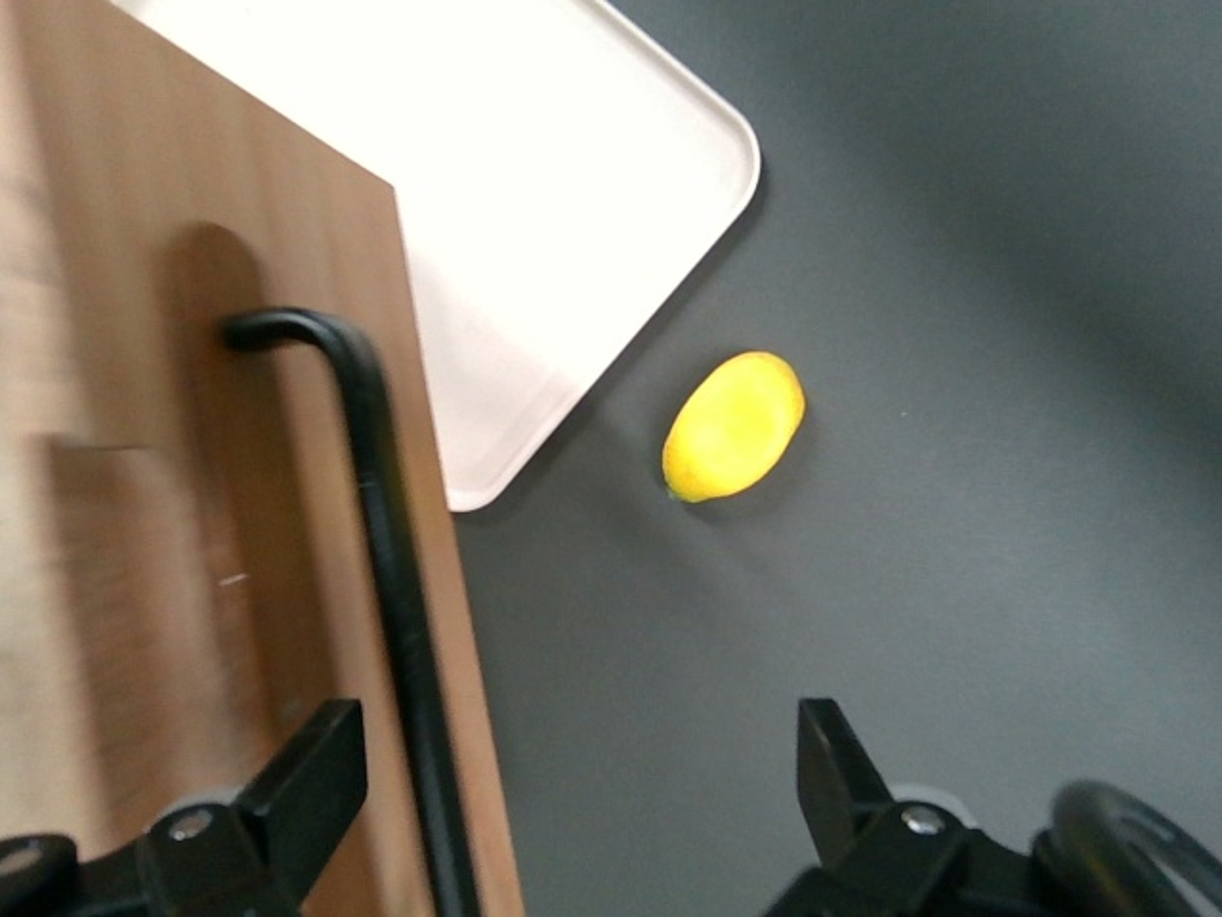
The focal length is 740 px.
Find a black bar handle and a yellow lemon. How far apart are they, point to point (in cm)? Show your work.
Black bar handle: at (264, 329), depth ≈ 15.8 cm
Yellow lemon: at (736, 425), depth ≈ 35.6 cm
Difference in the image plane ≈ 13.3 cm
Depth difference = 35.6 − 15.8 = 19.8 cm
Straight-line distance = √(difference in the image plane² + depth difference²) = √(13.3² + 19.8²) = 23.9 cm
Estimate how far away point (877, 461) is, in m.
0.383
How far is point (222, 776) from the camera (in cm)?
14.1
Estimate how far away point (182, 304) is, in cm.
15.0
